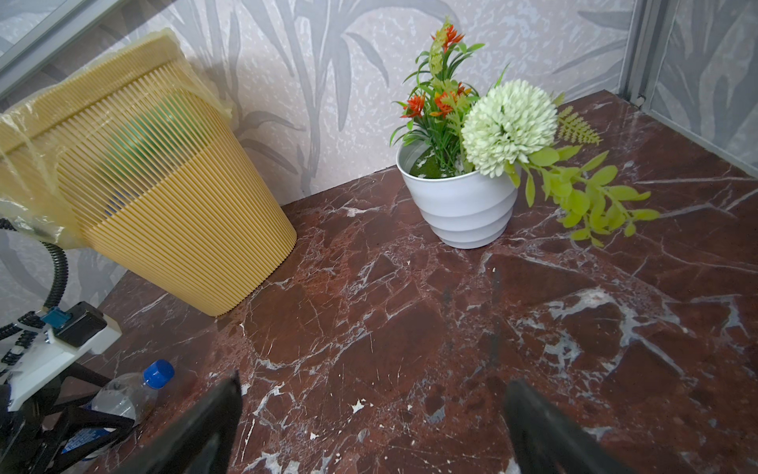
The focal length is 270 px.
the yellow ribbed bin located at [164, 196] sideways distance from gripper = 24 cm to the left
